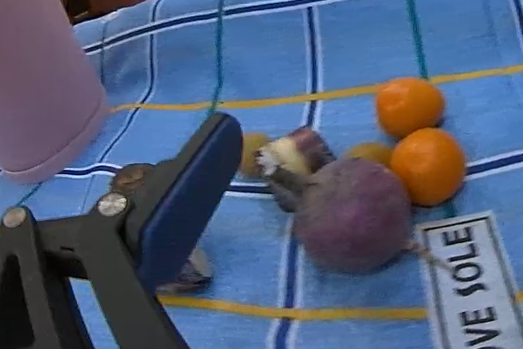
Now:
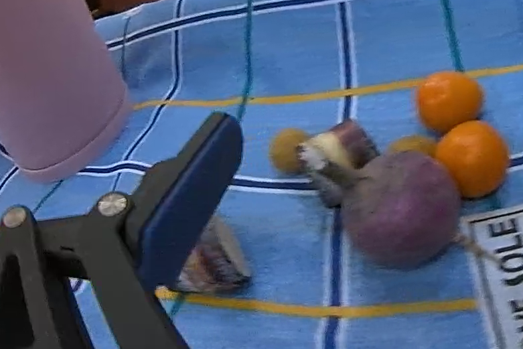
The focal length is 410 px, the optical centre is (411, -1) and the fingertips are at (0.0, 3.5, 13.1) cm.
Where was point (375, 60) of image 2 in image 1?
[341, 65]
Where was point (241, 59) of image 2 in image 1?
[212, 63]
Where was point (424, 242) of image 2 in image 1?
[373, 250]
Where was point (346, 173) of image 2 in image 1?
[296, 179]
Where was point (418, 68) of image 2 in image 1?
[384, 73]
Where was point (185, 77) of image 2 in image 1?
[159, 81]
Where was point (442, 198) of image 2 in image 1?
[392, 206]
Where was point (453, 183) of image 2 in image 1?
[404, 191]
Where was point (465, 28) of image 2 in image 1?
[431, 33]
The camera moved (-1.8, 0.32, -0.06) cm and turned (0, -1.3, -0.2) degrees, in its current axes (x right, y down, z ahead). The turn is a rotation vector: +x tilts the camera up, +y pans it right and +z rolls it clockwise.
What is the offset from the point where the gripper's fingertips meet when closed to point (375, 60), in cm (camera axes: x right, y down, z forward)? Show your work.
In image 1: (341, 65)
Lens distortion: small
With the camera's turn undone = (341, 65) rotated by (0, 1.3, 0.2) degrees = (350, 65)
Shift in x = 350 - 375 = -25 px
Pixels from centre = 350 - 411 = -61 px
Depth = (focal length * move right - pixels from centre * move ahead) / shift = (410 * (-1.8) - (-61) * (-0.06)) / (-25) = (-738 - 3.66) / (-25) = -741.66 / (-25) = 29.7 cm
Right of the camera = (x - centre x) * depth / focal length = (375 - 411) * 29.7 / 410 = -2.6 cm
Down from the camera = (y - centre y) * depth / focal length = (60 - (-1)) * 29.7 / 410 = 4.4 cm
Offset = (right, down, depth) - fingertips = (-2.6, 4.4, 29.7) - (0.0, 3.5, 13.1) = (-2.6, 0.9, 16.6) cm
Between the fingers? no
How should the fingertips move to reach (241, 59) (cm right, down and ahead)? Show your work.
In image 1: (212, 63)
Lens distortion: too large to triangulate
Estimated depth ~ 30.3 cm
Right of the camera ~ -13.5 cm
Down from the camera ~ 4.8 cm
Offset = (right, down, depth) - fingertips = (-13.5, 4.8, 30.3) - (0.0, 3.5, 13.1) = (-13.5, 1.3, 17.2) cm
Between the fingers? no
